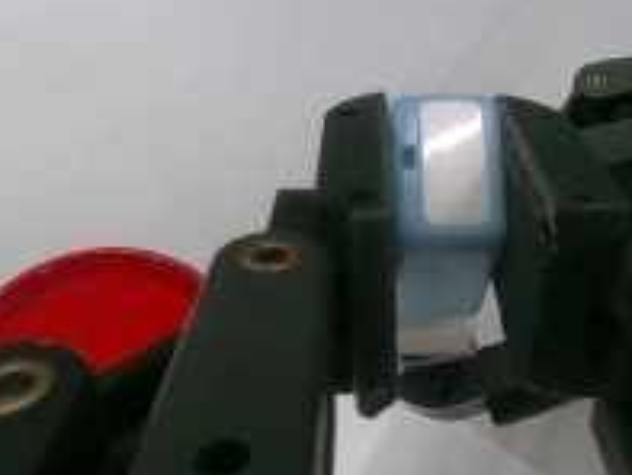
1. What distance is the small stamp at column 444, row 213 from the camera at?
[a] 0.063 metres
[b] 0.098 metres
[b]
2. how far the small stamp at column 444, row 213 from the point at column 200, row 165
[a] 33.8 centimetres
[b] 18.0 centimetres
[b]
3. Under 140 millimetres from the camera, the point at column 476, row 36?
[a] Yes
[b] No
[b]
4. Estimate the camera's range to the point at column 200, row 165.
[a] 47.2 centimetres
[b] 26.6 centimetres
[b]
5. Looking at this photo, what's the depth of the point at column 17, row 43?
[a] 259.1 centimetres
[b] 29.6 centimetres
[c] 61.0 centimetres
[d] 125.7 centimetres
[b]
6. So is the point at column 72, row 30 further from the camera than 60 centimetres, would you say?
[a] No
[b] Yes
[a]
